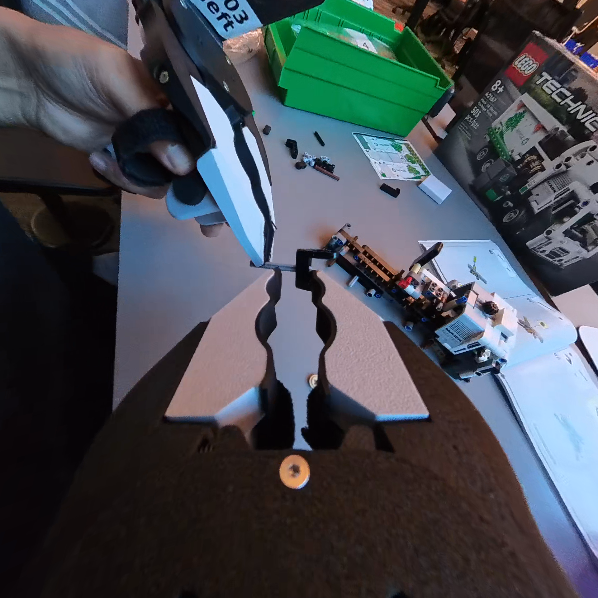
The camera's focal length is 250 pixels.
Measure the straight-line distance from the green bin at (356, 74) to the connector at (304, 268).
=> That's roughly 41.4 cm.
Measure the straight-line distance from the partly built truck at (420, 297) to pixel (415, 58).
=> That's roughly 52.0 cm.
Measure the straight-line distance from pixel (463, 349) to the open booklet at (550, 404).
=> That's roughly 16.7 cm.
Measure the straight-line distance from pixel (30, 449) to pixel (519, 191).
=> That's roughly 64.8 cm.
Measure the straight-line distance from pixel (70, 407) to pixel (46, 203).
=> That's roughly 89.0 cm.
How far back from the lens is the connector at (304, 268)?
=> Its depth is about 14.7 cm.
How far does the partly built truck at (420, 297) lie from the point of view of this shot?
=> That's 27.6 cm.
